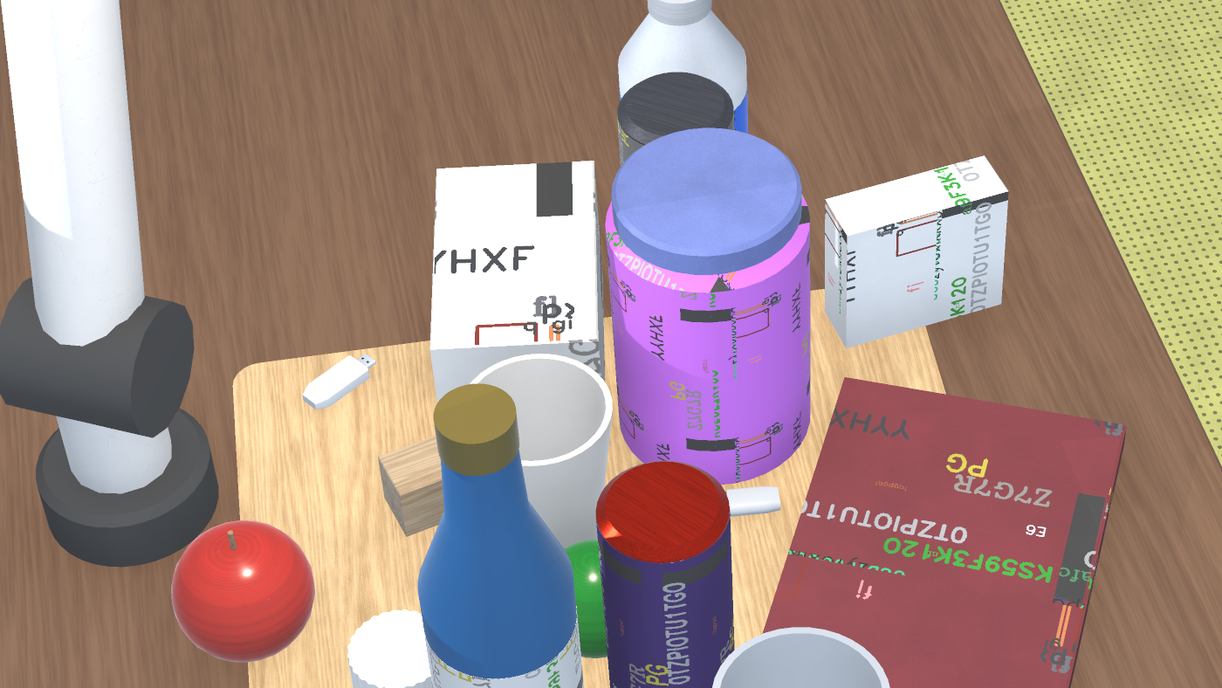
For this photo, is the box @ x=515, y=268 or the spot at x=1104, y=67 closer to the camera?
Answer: The box @ x=515, y=268
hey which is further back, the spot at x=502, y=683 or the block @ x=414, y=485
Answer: The block @ x=414, y=485
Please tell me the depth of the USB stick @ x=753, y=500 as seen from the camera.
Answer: ~128 cm
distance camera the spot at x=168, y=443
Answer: ~128 cm
